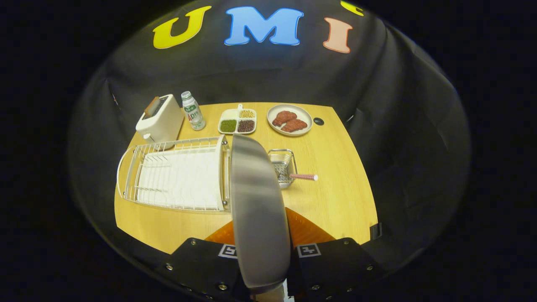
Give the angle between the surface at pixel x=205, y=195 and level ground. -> 1°.
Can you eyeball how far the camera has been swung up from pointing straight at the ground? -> 32°.
